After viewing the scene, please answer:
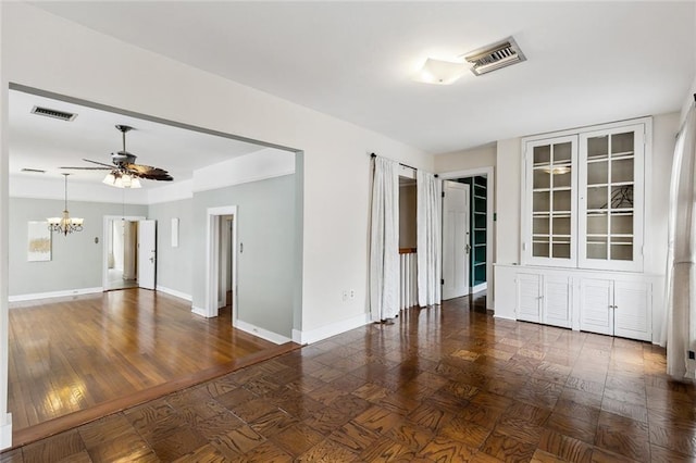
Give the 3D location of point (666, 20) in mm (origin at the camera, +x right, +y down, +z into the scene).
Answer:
(2064, -1372, 2076)

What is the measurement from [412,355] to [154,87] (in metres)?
3.35

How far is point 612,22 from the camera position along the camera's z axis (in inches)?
82.7

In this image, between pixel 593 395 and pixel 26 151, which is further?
pixel 26 151

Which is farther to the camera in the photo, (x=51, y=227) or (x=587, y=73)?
(x=51, y=227)

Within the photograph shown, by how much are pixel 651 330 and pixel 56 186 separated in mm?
11878

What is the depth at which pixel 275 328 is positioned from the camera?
4.93 metres

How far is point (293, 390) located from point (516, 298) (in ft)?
11.7

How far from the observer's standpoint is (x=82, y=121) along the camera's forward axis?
3.80m

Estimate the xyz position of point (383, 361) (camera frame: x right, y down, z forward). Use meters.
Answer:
(0.35, 1.30, 3.20)

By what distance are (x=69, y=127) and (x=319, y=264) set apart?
363cm

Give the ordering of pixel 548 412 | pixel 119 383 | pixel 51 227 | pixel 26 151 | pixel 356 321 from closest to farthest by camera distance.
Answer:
pixel 548 412
pixel 119 383
pixel 356 321
pixel 26 151
pixel 51 227

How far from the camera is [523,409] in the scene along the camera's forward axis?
7.59ft

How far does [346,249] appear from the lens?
4.20 m

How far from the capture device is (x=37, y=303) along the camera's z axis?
7.25m

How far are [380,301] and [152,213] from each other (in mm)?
7967

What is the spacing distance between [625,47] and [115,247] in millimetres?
15801

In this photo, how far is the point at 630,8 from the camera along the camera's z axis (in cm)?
196

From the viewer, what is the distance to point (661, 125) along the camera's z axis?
377 cm

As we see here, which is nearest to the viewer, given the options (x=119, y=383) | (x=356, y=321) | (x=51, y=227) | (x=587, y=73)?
(x=587, y=73)

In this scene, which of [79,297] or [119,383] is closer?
[119,383]

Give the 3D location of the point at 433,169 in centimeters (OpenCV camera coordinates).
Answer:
(158, -115, 591)

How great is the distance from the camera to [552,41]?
91.2 inches
